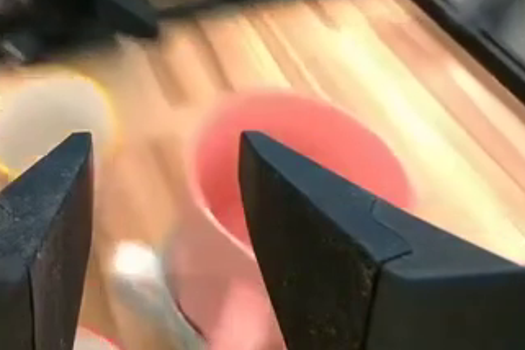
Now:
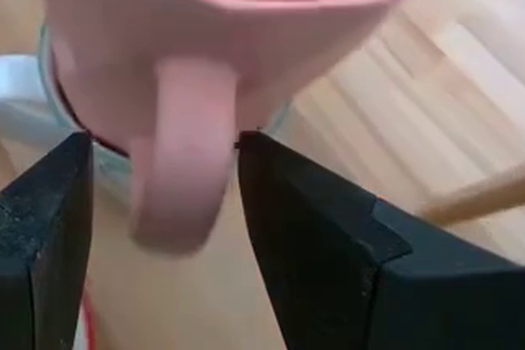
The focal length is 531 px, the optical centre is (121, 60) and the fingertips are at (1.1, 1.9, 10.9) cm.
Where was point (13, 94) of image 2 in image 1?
[135, 272]
